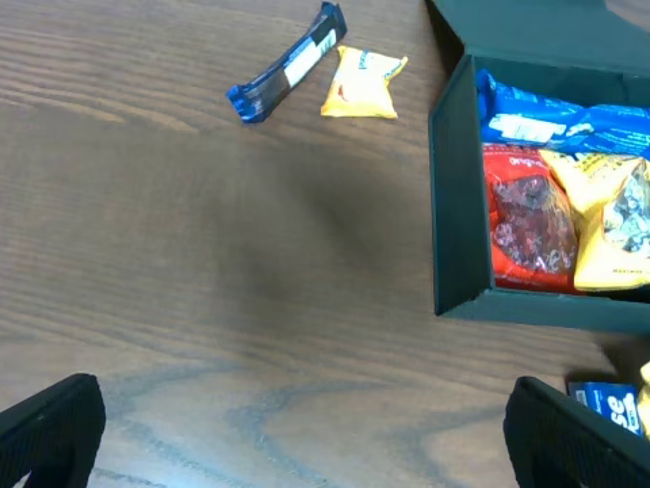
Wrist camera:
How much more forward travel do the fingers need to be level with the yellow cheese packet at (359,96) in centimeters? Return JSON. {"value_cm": 31.1}
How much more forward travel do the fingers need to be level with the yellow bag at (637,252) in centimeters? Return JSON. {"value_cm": 19.7}
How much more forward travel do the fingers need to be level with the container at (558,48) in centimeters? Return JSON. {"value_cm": 29.7}
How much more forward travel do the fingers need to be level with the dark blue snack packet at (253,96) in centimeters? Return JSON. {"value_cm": 30.0}
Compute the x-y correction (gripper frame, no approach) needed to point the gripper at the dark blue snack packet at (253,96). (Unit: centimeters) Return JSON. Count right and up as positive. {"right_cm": -3.8, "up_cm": 2.3}
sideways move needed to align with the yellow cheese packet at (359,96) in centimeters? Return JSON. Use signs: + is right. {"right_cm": 4.8}
